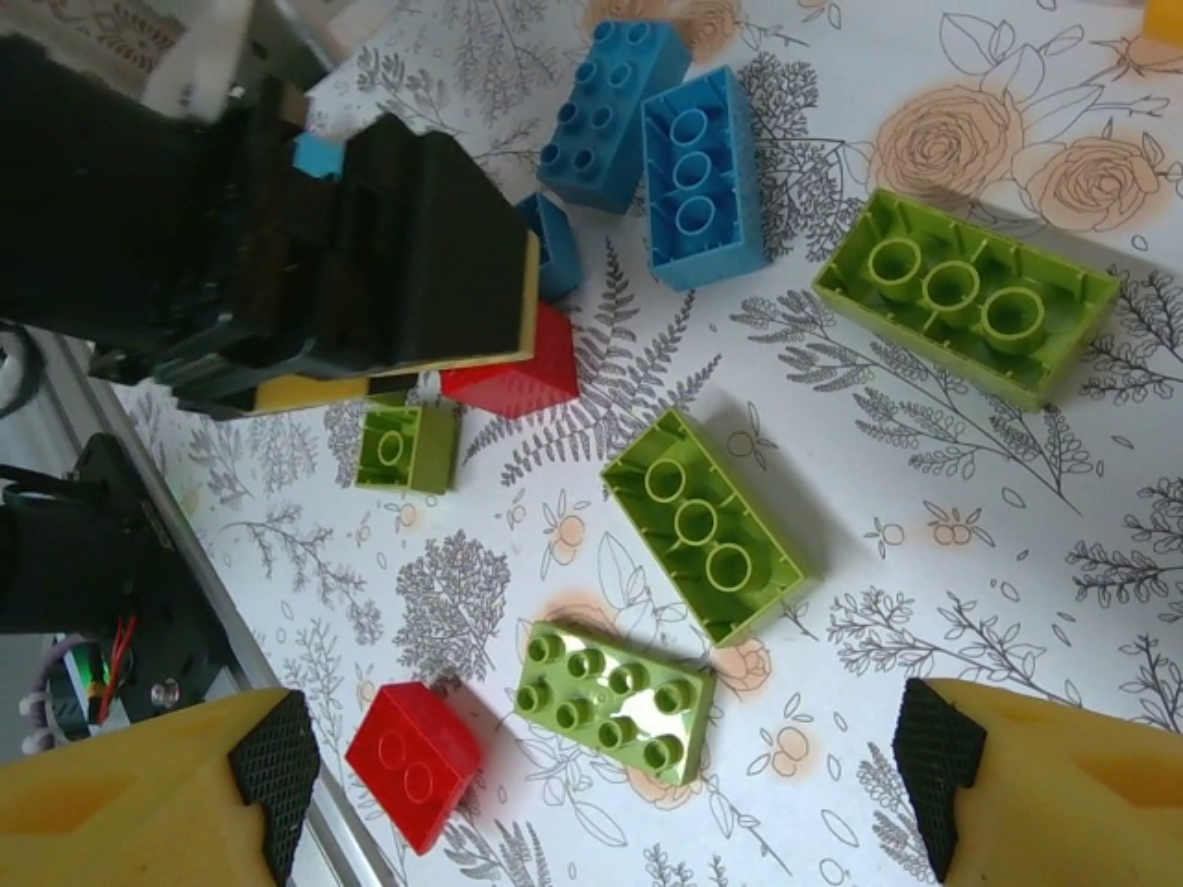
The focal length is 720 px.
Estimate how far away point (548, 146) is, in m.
0.264
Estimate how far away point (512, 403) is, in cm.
26.0
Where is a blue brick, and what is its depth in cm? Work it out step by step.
Pixel: (699, 148)
Opposite edges: (688, 82), (711, 281)
Apparent size = √((711 − 688)² + (281 − 82)²) = 200 px
True size ≈ 6.7 cm
Distance from the camera = focal length × true size ÷ apparent size = 720 × 6.7 ÷ 200 = 24.1 cm
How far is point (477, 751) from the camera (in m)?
0.247
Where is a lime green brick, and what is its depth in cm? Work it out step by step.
Pixel: (995, 309)
Opposite edges: (852, 231), (1082, 351)
Apparent size = √((1082 − 852)² + (351 − 231)²) = 259 px
True size ≈ 6.4 cm
Distance from the camera = focal length × true size ÷ apparent size = 720 × 6.4 ÷ 259 = 17.8 cm
